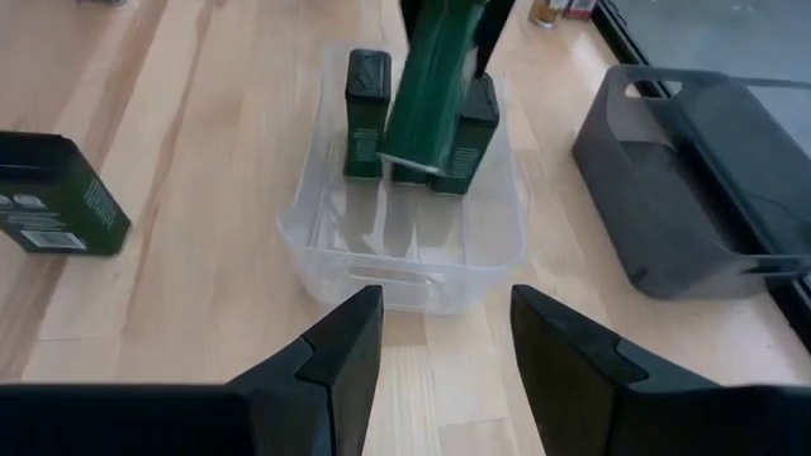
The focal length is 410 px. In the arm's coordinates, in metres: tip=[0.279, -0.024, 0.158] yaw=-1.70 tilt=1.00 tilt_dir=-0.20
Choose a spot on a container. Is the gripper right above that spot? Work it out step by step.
Container: pixel (693, 165)
Spot straight below the gripper: (396, 427)
Error right in the picture ≈ 0.296 m
Error up in the picture ≈ 0.245 m
Picture right, in the arm's axes = (cos(yaw), sin(yaw)) = (cos(-1.70), sin(-1.70)) = (-0.129, -0.992)
Picture up, in the arm's axes = (-sin(yaw), cos(yaw)) = (0.992, -0.129)
Move = error right × picture right + error up × picture up = 0.296 × (-0.129, -0.992) + 0.245 × (0.992, -0.129) = (0.205, -0.325) m
New position = tip + move = (0.279, -0.024) + (0.205, -0.325) = (0.484, -0.349) m
Length of the move = √(0.205² + (-0.325)²) = 0.384 m
Lined up (within 0.02 m)? 0.384 ≥ 0.02, so no
